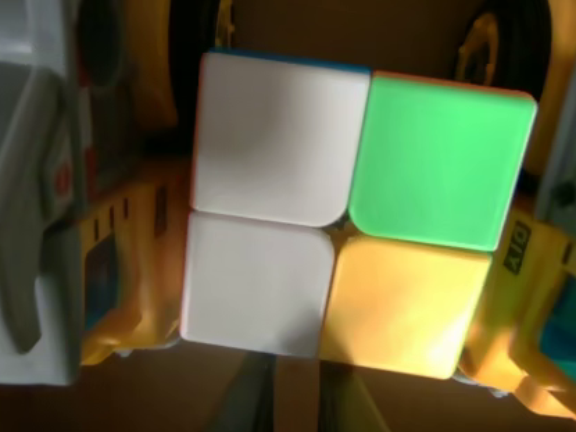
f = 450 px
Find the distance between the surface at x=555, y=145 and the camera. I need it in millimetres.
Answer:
73
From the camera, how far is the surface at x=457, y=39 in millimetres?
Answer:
104
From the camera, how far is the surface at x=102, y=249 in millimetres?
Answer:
69
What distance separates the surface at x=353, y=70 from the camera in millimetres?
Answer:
67
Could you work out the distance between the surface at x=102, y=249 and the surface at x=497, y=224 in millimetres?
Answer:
63
